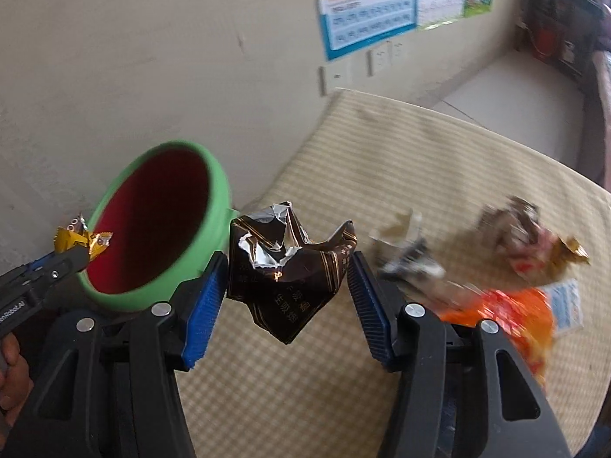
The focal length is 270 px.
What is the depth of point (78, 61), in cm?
30.3
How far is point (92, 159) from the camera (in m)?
0.42
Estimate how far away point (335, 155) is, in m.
0.33
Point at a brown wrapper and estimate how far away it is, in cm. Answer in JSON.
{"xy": [285, 275], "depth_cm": 9.7}
